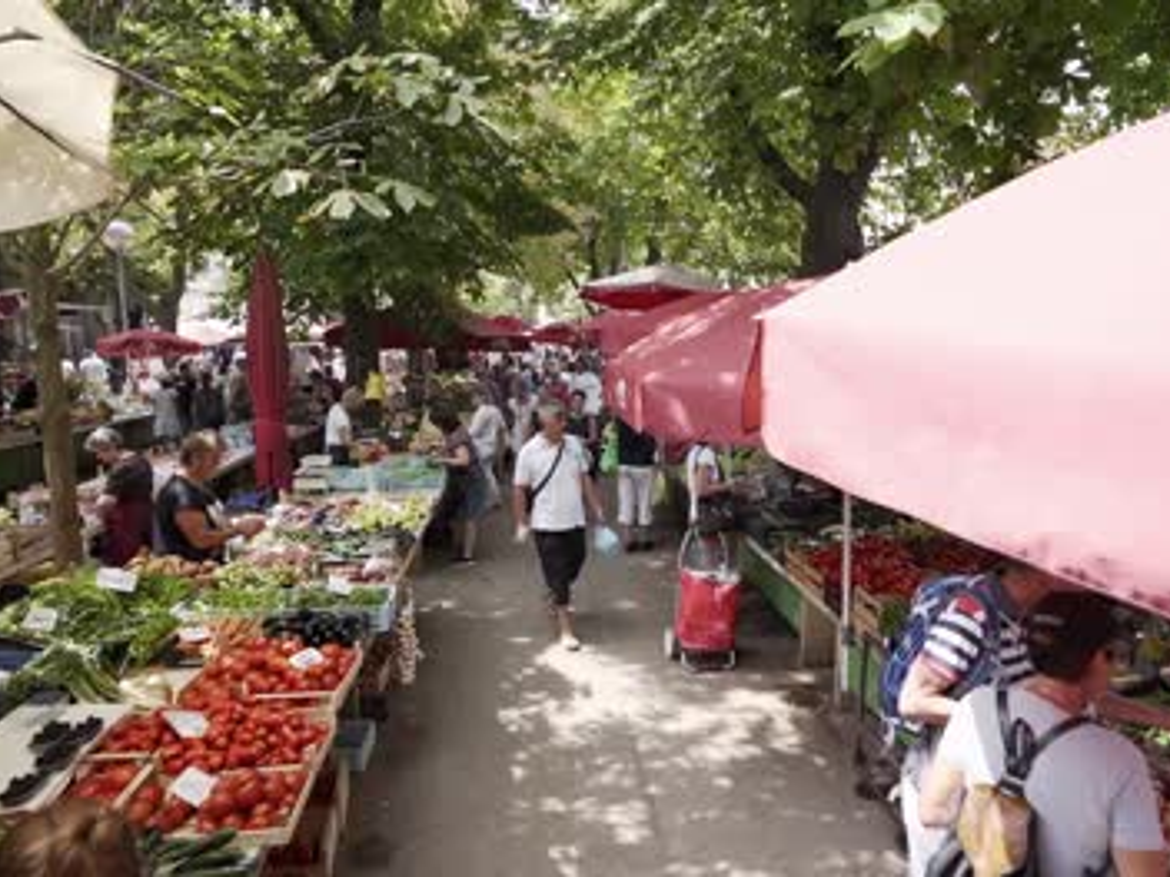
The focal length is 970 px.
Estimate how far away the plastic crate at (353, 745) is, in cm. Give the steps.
Endpoints: (356, 717), (356, 772)
Real size ≈ 33.9 cm
Size in the image = 772 − 717 = 55 px
Depth = focal length × real size / size in the image = 970 × 33.9 / 55 = 597.9 cm
